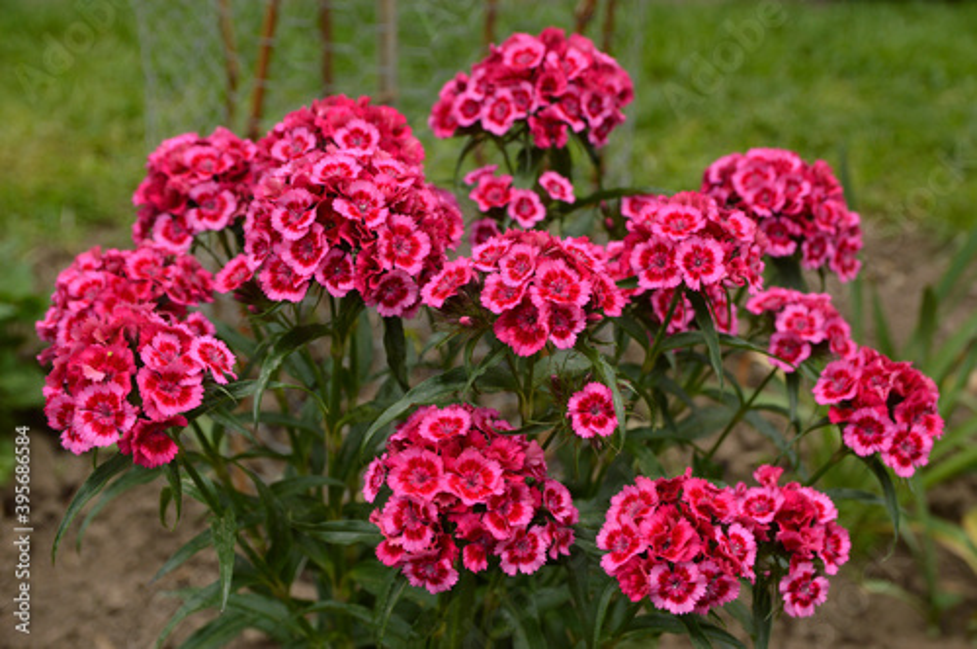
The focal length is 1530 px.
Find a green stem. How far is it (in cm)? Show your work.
Position in the image: (739, 415)
Edges: (706, 458), (774, 368)
Size in the image = sqrt((774 - 706)^2 + (458 - 368)^2) = 113 px
Physical size: about 5.6 cm
Distance from the camera = focal length * physical size / size in the image = 1530 * 5.6 / 113 = 75.8 cm
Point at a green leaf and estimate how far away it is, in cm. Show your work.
Position in the image: (90, 493)
Edges: (51, 560), (120, 454)
Size in the image = sqrt((120 - 51)^2 + (560 - 454)^2) = 126 px
Physical size: about 5.2 cm
Distance from the camera = focal length * physical size / size in the image = 1530 * 5.2 / 126 = 63.1 cm
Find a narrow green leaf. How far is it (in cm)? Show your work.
Position in the image: (415, 399)
Edges: (360, 444), (464, 368)
Size in the image = sqrt((464 - 360)^2 + (444 - 368)^2) = 129 px
Physical size: about 5.4 cm
Distance from the camera = focal length * physical size / size in the image = 1530 * 5.4 / 129 = 64.0 cm
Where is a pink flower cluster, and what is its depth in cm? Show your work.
Position in the image: (720, 540)
Edges: (598, 542), (849, 540)
Size in the image = sqrt((849 - 598)^2 + (542 - 540)^2) = 251 px
Physical size: about 10.0 cm
Distance from the camera = focal length * physical size / size in the image = 1530 * 10.0 / 251 = 61.0 cm
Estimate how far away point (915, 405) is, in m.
0.670
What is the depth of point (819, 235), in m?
0.750
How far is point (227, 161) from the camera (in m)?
0.719
